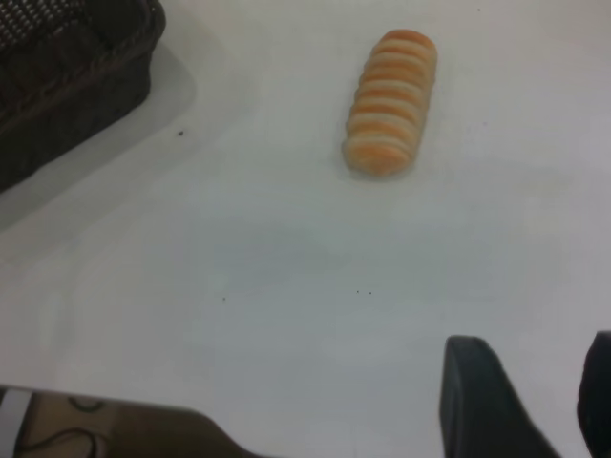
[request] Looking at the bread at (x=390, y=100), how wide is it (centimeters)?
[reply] Probably around 6.2cm.
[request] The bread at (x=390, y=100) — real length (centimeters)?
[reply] Looks like 13.4cm.
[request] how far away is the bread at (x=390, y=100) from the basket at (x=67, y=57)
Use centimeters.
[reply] It's about 29.2cm.
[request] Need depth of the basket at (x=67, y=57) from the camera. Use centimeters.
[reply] Maybe 52.6cm.
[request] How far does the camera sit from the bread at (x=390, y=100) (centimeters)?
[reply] I'd estimate 48.0cm.
